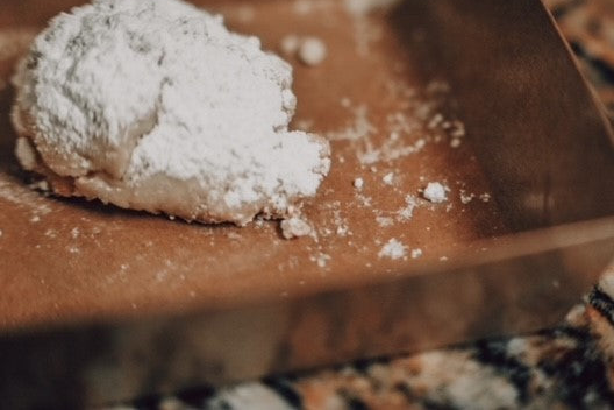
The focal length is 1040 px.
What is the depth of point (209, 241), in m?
0.168
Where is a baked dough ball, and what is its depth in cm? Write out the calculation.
Position in the image: (162, 111)
Opposite edges: (20, 64), (327, 169)
Apparent span = sqrt((327 - 20)**2 + (169 - 64)**2) = 324 px
Actual span ~ 5.2 cm
Depth = focal length * actual span / apparent span = 1040 * 5.2 / 324 = 16.7 cm
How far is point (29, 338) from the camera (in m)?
0.132
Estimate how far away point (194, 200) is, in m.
0.165
